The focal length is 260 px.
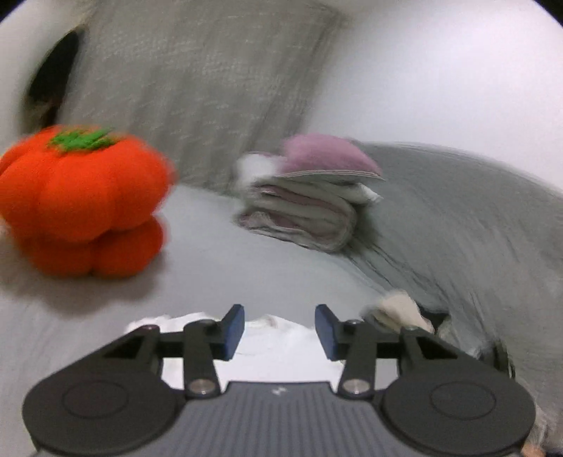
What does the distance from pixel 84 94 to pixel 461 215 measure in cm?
267.7

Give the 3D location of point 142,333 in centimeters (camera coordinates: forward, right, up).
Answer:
(8.4, -5.0, -3.2)

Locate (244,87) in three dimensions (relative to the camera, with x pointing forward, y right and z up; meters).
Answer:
(2.026, -0.303, 1.421)

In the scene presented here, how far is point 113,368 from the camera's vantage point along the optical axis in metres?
0.059

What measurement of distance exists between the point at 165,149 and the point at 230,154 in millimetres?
581

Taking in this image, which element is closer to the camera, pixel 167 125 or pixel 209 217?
pixel 209 217

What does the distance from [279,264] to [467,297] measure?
0.565m

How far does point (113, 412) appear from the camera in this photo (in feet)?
0.139

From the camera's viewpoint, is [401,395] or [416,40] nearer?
[401,395]

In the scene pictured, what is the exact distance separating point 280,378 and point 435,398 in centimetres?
31.3

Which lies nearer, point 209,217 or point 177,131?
point 209,217

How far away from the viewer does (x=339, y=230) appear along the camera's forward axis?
3.526 ft

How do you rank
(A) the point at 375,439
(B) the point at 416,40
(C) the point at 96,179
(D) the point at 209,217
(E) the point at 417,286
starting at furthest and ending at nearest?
(B) the point at 416,40 → (D) the point at 209,217 → (E) the point at 417,286 → (C) the point at 96,179 → (A) the point at 375,439

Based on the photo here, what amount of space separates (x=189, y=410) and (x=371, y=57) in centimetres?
235.7

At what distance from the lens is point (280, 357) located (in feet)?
1.208

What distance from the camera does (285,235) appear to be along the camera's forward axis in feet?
3.332

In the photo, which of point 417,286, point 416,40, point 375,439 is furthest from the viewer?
point 416,40

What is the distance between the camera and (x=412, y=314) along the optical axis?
50.3 centimetres

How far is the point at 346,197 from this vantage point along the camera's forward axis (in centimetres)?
106.4

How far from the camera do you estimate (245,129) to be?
7.133 ft

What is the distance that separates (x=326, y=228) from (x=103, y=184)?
2.905 ft

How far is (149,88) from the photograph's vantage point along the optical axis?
1729 millimetres

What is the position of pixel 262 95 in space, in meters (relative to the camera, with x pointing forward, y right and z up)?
(2.108, -0.146, 1.375)
